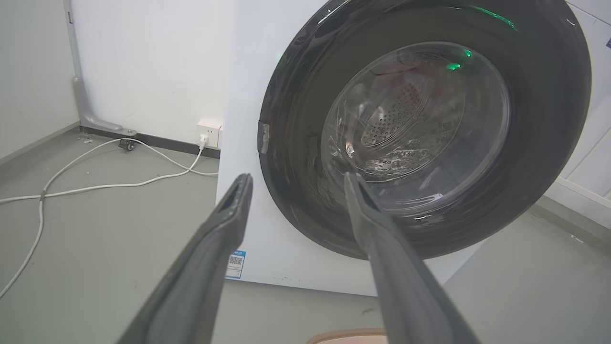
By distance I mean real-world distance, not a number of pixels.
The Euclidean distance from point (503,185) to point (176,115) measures 1122 mm.
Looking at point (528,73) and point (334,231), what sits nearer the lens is point (528,73).
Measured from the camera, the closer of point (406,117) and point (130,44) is point (406,117).
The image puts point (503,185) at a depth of 402 mm.
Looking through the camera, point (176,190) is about 876 mm away.
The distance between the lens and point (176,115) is 1013 mm.
